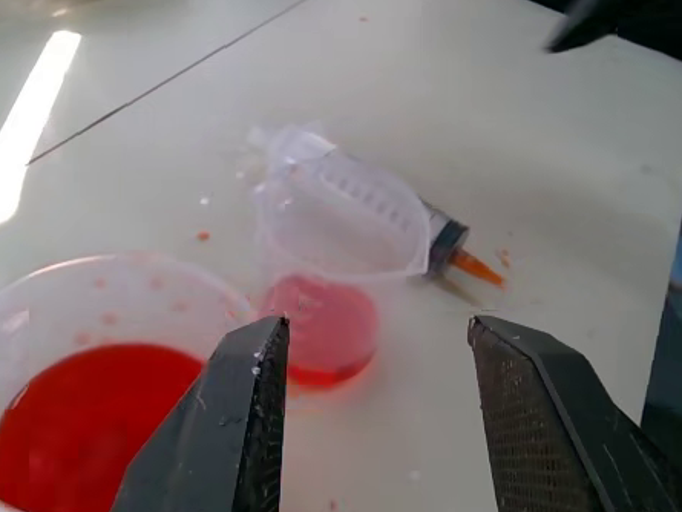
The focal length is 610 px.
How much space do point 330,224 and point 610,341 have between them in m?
0.183

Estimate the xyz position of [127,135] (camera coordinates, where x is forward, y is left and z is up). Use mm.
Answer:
(404, 143, 81)

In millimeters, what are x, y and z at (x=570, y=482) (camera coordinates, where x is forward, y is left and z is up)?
(64, -25, -24)

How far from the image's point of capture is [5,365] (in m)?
0.198

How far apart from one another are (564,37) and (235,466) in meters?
0.243

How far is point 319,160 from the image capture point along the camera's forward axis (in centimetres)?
41.1

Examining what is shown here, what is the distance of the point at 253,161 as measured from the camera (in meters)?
0.402

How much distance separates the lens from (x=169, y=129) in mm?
416

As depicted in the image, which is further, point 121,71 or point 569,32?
point 121,71

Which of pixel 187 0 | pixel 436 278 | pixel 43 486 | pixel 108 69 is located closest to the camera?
pixel 43 486

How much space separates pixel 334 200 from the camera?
0.386 metres

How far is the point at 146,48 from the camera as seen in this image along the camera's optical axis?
1.579ft

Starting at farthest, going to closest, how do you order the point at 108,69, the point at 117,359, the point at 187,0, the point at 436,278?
the point at 187,0 → the point at 108,69 → the point at 436,278 → the point at 117,359

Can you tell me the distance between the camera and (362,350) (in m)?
0.289

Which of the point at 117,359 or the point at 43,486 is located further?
the point at 117,359

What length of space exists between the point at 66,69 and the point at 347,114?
8.21 inches

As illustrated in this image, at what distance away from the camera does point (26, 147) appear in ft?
1.240

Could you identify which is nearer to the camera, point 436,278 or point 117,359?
point 117,359

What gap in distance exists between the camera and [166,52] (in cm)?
48.3

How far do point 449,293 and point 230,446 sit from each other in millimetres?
303

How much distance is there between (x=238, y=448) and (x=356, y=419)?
0.235m

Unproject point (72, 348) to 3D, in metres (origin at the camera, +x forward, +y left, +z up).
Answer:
(0.219, 0.100, -0.034)
